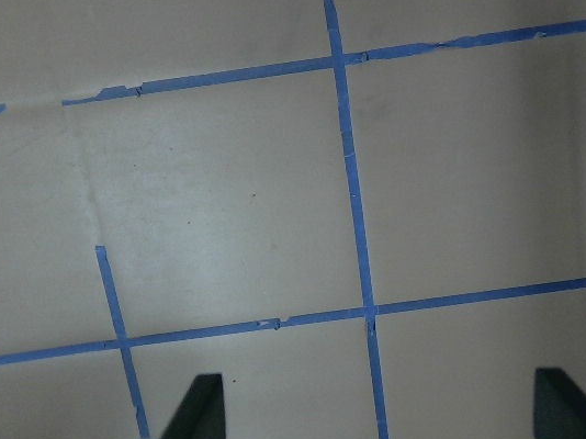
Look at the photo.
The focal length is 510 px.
What's the camera's distance to the blue tape grid at pixel (122, 341)? (in mm) Return JSON. -> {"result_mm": 507}
In the left-right direction, how far is the blue tape grid at pixel (122, 341) from the fingers? (in mm) Return JSON. Use signs: + is right. -> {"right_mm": -227}
